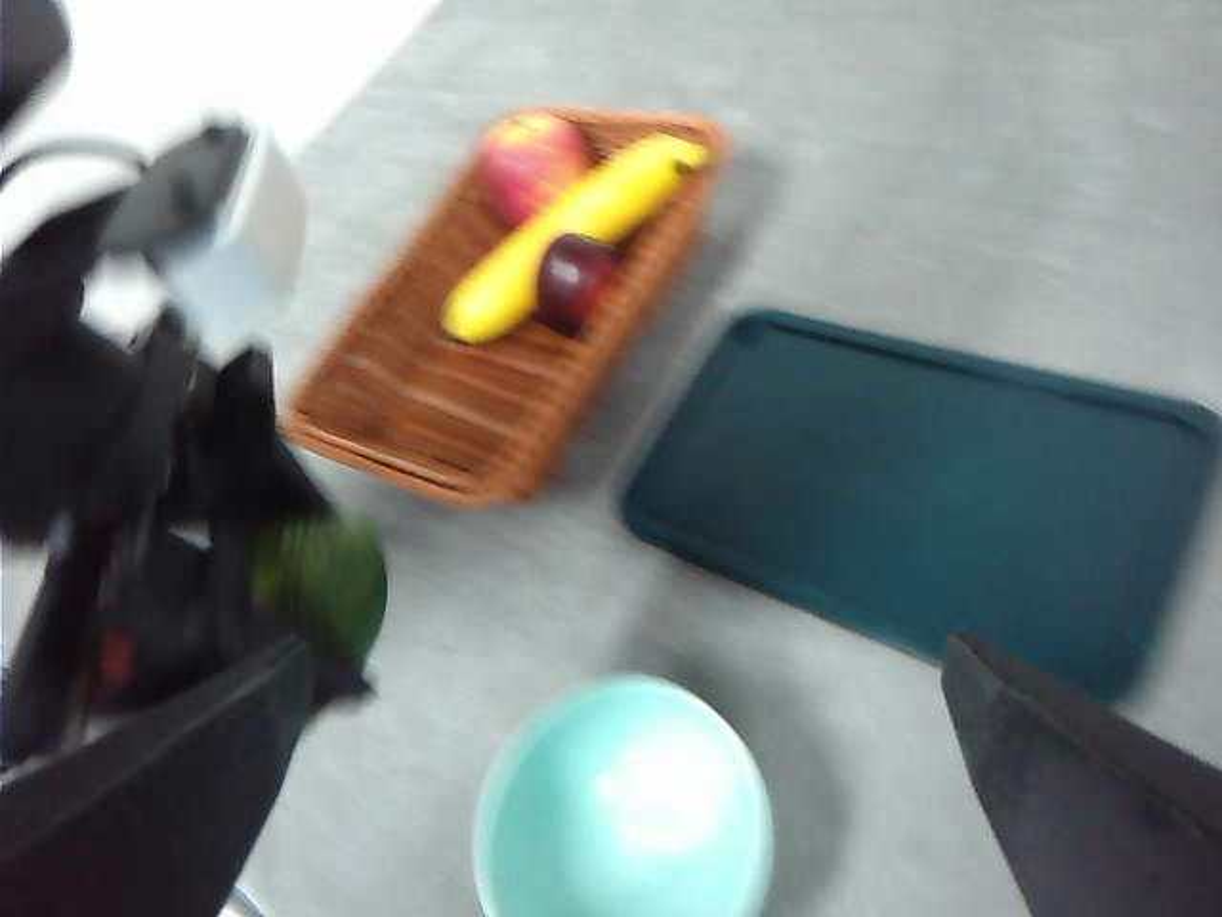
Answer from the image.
### Suppose the robot's fingers can barely span the apple located at (531, 153). Would they span the dark tray located at (909, 491)?
no

### If only the left half of the picture were blacked out, would the dark tray located at (909, 491) be mostly blacked out too?
no

### Which side of the image is free of the dark tray located at (909, 491), left or right?
left

### Which would more easily pass through a narrow gap, the apple located at (531, 153) or the dark tray located at (909, 491)?
the apple

